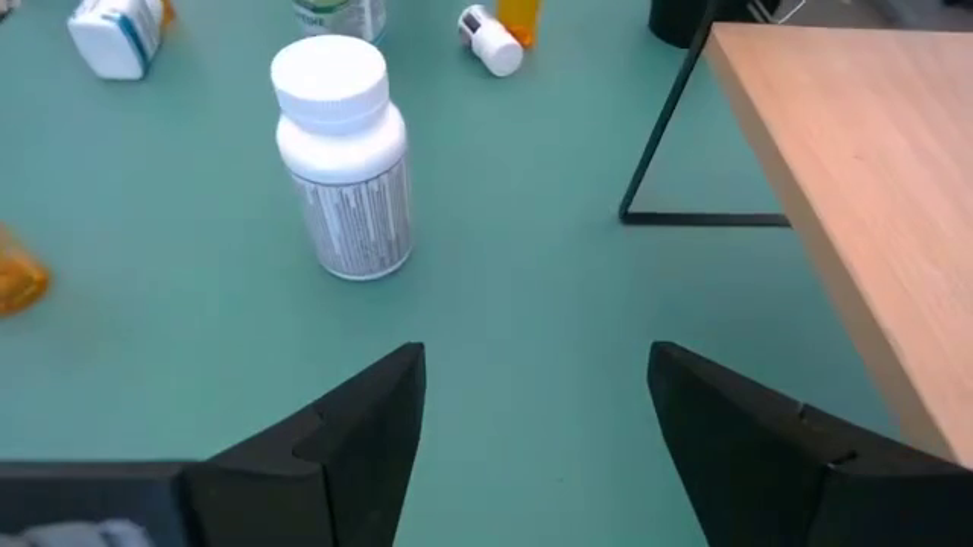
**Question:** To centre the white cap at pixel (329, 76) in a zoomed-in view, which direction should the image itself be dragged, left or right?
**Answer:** Right.

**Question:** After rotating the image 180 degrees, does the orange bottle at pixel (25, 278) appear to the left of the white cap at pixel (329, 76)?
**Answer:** No.

